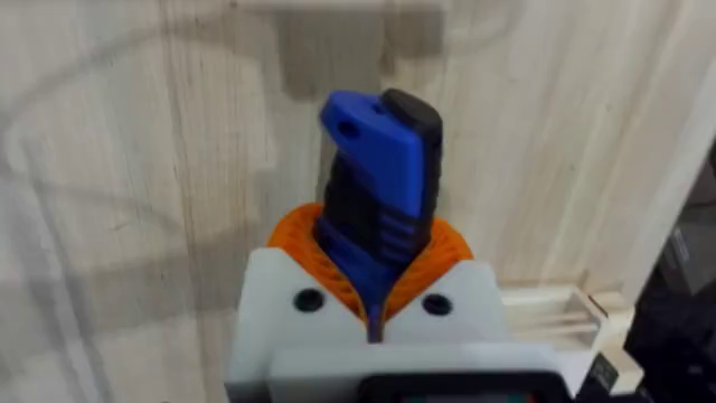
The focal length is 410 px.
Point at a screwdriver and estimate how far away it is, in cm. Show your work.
Location: (380, 168)
Opposite edges: (323, 212), (432, 217)
Size in the image = √((432 − 323)² + (217 − 212)²) = 109 px
Real size ≈ 4.5 cm
Distance = focal length × real size / size in the image = 410 × 4.5 / 109 = 16.9 cm
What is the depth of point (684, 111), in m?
0.348
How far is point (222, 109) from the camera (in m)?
0.273
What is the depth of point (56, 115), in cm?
25.5
